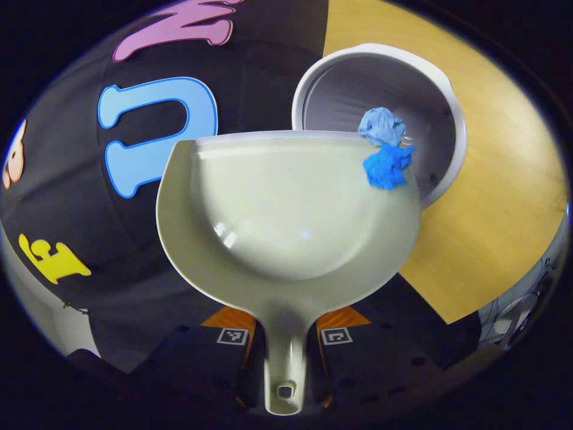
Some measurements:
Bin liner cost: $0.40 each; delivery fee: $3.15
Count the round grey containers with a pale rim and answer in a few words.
One container
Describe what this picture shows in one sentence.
A pale dustpan is held over a table with a dark cloth and colourful letters, with crumpled blue pieces at its edge and a round grey container behind it.
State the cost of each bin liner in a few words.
$0.40 each
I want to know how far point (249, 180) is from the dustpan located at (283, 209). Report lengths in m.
0.040
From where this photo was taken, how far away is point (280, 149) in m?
0.150
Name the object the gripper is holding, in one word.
Dustpan
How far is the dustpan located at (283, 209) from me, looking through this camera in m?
0.152
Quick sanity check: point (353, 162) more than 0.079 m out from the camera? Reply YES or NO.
YES
